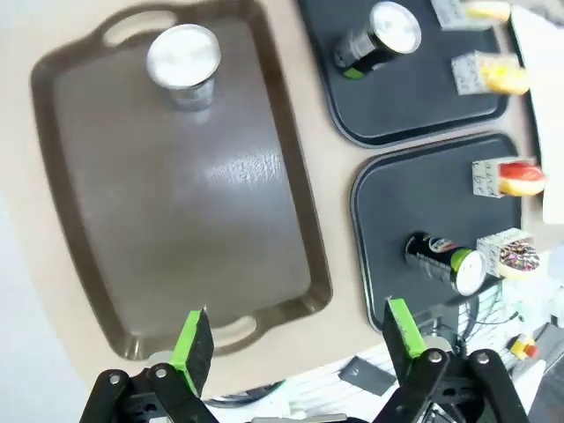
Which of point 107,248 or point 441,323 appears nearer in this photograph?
point 107,248

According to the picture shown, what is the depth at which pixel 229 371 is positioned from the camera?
0.399 meters

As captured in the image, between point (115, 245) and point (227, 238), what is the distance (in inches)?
5.29

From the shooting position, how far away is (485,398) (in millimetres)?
74

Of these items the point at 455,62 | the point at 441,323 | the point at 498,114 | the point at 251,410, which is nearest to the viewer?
the point at 455,62

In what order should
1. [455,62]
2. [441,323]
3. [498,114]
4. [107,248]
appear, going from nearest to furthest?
[107,248] → [455,62] → [498,114] → [441,323]

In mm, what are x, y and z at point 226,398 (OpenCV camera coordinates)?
(-104, 342, 527)

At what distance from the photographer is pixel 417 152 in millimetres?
398

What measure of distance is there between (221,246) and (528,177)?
430mm

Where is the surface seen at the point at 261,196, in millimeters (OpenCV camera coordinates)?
(-23, -23, 365)

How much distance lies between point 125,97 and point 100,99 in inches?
1.22

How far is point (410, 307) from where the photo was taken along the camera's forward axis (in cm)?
44.5

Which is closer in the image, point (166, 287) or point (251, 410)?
point (166, 287)

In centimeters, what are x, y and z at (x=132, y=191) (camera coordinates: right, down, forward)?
(-16.8, -2.7, 33.3)

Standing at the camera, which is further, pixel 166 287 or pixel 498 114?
pixel 498 114

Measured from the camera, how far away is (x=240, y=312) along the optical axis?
1.263 feet

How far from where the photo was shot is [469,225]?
1.451 feet

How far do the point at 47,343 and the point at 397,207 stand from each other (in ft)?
1.727

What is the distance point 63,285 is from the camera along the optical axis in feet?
1.090

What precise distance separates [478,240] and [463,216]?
0.058 metres

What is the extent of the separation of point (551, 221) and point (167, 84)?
0.665 meters

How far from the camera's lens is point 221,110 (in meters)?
0.339

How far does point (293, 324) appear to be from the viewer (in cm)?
40.6
